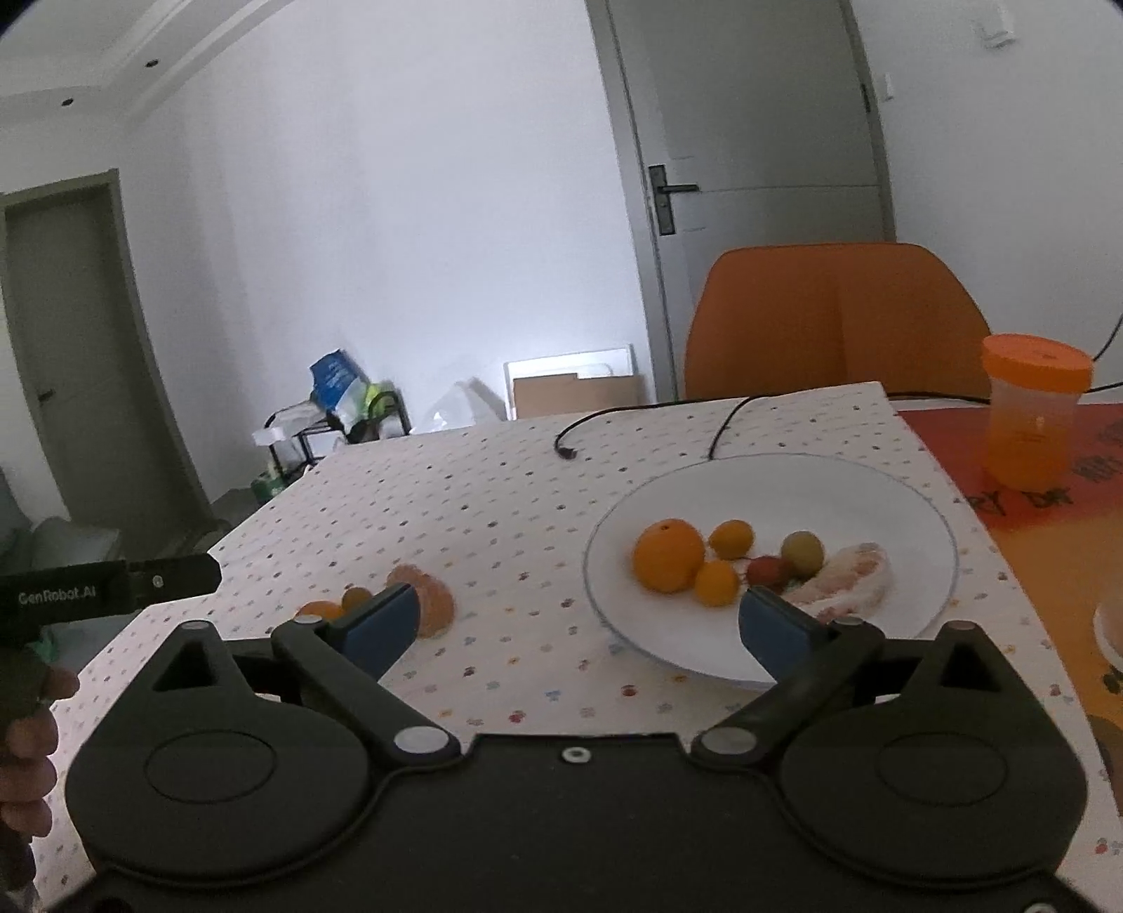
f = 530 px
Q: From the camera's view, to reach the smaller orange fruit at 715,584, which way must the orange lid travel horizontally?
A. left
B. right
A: A
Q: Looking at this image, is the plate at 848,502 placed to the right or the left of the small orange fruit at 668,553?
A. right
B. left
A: A
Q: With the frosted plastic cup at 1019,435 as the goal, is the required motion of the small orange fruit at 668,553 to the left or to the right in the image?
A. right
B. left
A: A
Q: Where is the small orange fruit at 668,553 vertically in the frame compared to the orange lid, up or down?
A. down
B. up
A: A
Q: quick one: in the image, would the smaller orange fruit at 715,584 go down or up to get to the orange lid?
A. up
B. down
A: A
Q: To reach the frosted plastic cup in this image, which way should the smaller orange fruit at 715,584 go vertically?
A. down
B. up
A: B
